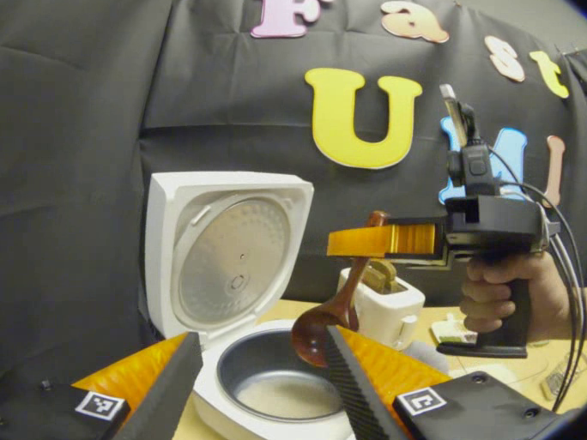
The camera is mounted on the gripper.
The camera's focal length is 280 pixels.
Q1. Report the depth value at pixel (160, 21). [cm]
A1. Approx. 62.0 centimeters.

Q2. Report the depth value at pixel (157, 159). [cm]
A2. Approx. 72.4 centimeters.

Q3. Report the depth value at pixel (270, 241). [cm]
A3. Approx. 37.8 centimeters.

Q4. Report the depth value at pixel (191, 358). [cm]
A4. Approx. 12.1 centimeters.

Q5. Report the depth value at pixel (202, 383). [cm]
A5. Approx. 25.6 centimeters.

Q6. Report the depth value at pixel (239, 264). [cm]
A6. Approx. 33.2 centimeters.

